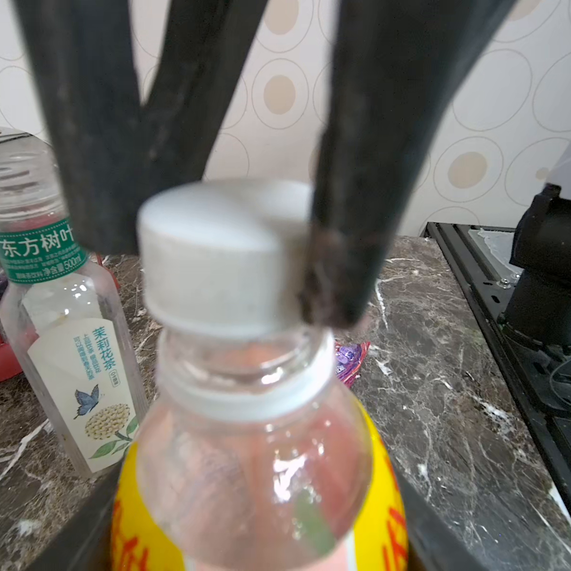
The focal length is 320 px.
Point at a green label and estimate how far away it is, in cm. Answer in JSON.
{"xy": [41, 254], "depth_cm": 16.2}
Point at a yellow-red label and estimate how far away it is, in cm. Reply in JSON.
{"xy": [372, 548], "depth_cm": 5.8}
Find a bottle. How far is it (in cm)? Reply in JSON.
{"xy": [60, 310], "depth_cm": 17.3}
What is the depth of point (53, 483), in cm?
23.4
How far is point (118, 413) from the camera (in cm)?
21.8
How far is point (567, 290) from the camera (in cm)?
28.7
